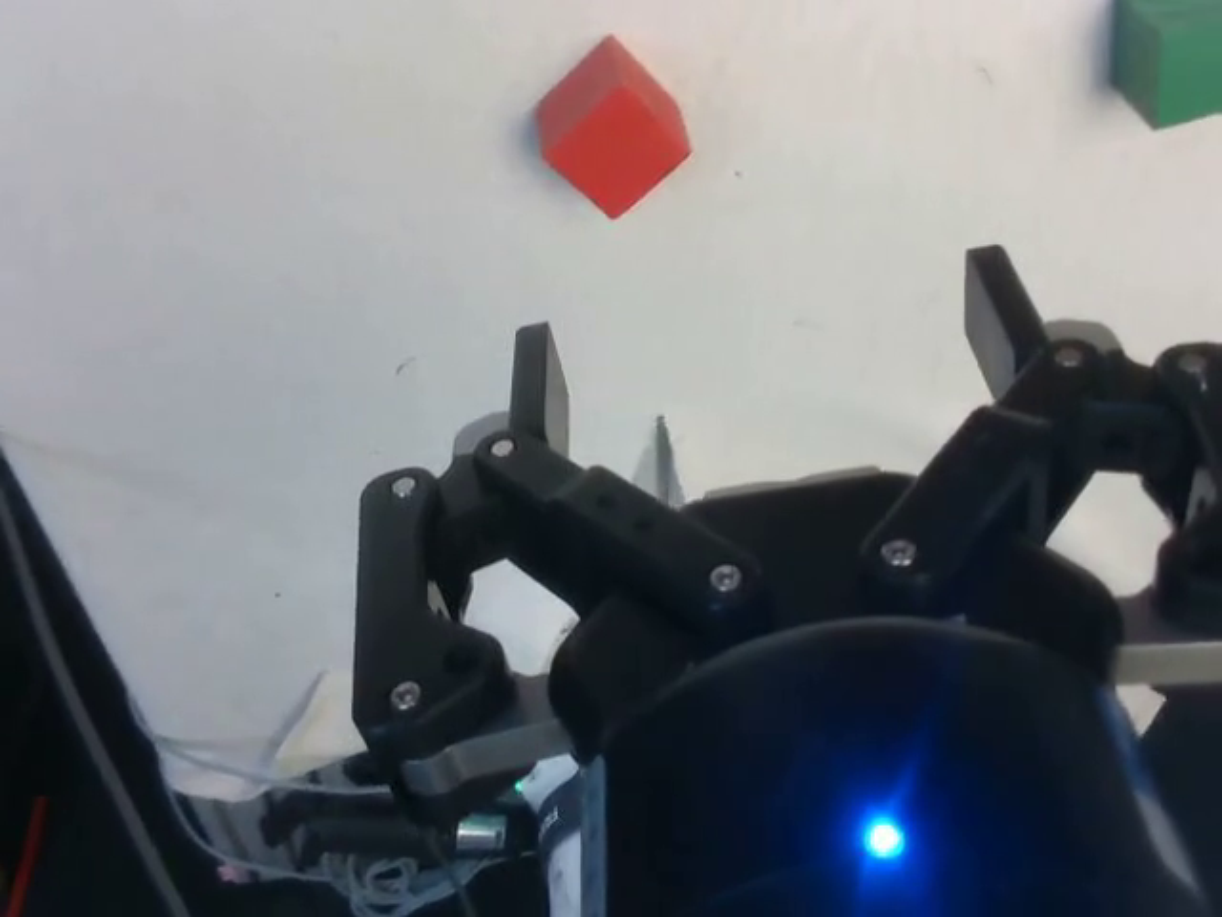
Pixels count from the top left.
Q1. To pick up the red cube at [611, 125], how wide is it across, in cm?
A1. Approximately 6.6 cm.

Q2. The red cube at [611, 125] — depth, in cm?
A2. Approximately 51.2 cm.

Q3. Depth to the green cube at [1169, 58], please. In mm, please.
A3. Approximately 516 mm.

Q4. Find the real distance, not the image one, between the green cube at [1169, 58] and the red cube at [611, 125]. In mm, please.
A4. Approximately 248 mm.

